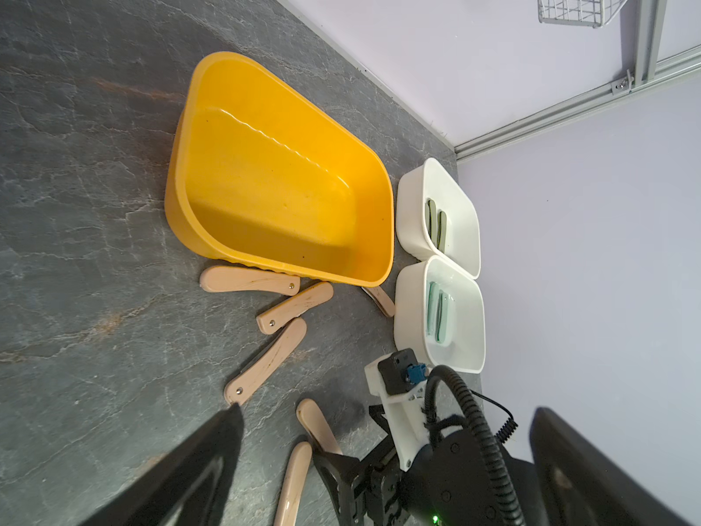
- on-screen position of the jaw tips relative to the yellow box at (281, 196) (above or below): Below.
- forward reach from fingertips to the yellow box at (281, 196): 26 cm.
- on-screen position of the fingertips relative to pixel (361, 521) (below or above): Above.
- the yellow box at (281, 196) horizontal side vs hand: Left.
